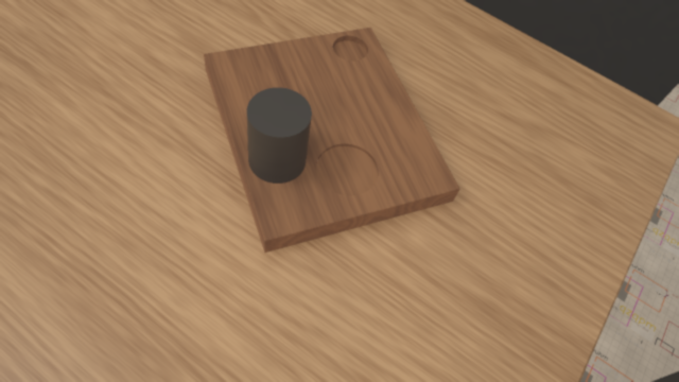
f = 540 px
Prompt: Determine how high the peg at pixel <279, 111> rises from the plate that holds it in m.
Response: 0.057 m

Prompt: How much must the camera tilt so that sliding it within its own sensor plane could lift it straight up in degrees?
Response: 57°

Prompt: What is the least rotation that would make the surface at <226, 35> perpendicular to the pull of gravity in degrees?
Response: 0°

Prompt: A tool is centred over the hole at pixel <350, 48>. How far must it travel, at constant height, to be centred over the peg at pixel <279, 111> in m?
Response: 0.142 m

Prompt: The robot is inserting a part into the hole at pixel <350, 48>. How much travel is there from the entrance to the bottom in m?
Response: 0.006 m

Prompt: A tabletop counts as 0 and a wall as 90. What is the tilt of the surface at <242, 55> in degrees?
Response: 0°

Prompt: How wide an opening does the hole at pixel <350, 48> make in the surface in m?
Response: 0.033 m

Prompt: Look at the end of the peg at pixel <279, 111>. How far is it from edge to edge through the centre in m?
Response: 0.044 m

